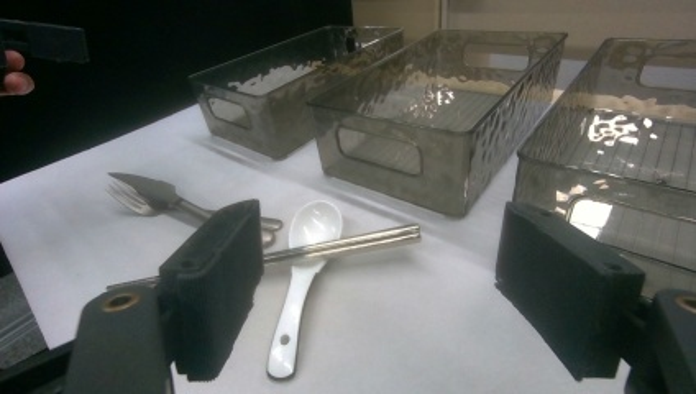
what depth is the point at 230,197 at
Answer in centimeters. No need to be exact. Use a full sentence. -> The estimated depth of the point at 230,197 from the camera is 35 cm.
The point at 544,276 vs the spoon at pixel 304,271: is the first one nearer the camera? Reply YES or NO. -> YES
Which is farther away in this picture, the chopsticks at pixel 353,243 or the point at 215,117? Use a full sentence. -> Of the pair the chopsticks at pixel 353,243 and the point at 215,117, the one farther out is the point at 215,117.
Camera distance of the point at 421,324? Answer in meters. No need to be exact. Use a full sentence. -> The point at 421,324 has a depth from the camera of 0.21 m.
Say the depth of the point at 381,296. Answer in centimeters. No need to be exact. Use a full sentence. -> The point at 381,296 has a depth from the camera of 23 cm.
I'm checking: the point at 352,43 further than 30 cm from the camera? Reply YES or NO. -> YES
